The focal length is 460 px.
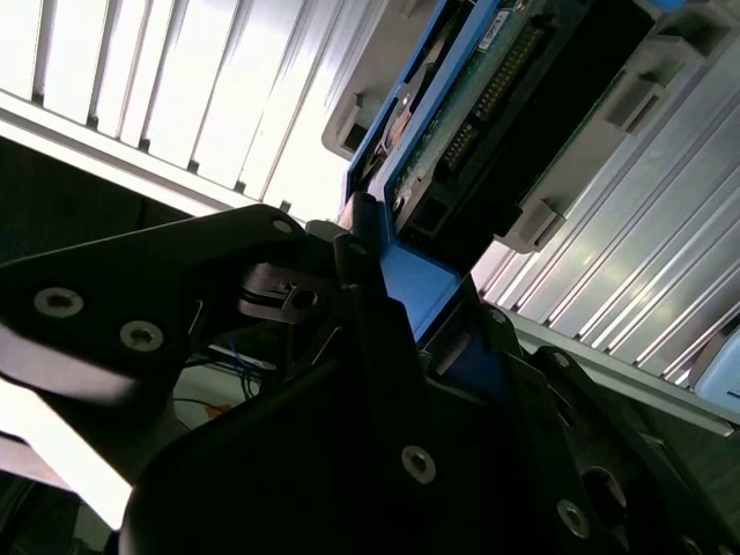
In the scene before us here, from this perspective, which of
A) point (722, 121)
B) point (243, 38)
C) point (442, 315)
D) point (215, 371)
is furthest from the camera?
point (215, 371)

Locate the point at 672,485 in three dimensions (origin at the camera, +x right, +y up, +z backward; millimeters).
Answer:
(60, -42, -90)

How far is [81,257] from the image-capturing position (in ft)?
0.259

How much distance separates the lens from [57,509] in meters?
1.734

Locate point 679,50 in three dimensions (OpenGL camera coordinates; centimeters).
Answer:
(20.2, 14.7, -29.5)

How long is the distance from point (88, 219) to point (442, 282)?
1.408 m

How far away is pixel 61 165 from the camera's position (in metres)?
1.199

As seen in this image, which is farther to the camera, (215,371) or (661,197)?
(215,371)

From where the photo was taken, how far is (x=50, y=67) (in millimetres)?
331

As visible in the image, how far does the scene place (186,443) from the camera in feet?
0.204

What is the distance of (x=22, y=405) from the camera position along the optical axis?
6.7cm

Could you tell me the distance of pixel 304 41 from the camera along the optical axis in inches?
12.75

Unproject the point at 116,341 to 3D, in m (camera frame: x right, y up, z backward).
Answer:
(-0.037, -0.010, -0.067)

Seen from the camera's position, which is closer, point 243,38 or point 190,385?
point 243,38

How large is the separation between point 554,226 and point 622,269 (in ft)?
0.360

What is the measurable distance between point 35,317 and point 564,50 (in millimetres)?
117

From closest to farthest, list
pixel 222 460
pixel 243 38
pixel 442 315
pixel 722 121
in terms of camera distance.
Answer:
pixel 222 460
pixel 442 315
pixel 243 38
pixel 722 121

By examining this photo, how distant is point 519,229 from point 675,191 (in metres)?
0.137

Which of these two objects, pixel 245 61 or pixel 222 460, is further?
pixel 245 61

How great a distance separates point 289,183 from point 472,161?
277 millimetres

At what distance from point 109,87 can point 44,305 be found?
1.117 ft

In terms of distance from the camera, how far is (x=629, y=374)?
0.488 m

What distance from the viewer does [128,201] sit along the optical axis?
124.6 centimetres
